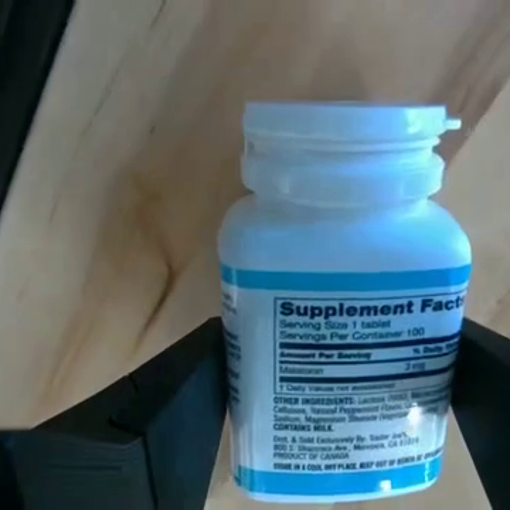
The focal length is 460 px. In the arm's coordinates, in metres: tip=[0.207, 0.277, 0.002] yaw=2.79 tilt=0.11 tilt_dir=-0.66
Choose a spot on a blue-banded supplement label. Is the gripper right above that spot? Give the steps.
Blue-banded supplement label: pixel (342, 333)
Spot straight below the gripper: (342, 334)
Error right in the image ≈ 0.000 m
Error up in the image ≈ 0.014 m
Image right, in the arm's axes = (cos(yaw), sin(yaw)) = (cos(2.79), sin(2.79)) = (-0.939, 0.344)
Image up, in the arm's axes = (-sin(yaw), cos(yaw)) = (-0.344, -0.939)
Move = error right × image right + error up × image up = 0.000 × (-0.939, 0.344) + 0.014 × (-0.344, -0.939) = (-0.005, -0.013) m
Goal = tip + move = (0.207, 0.277) + (-0.005, -0.013) = (0.202, 0.264) m
Distance to move = √((-0.005)² + (-0.013)²) = 0.014 m
Lined up (within 0.02 m)? 0.014 < 0.02, so yes
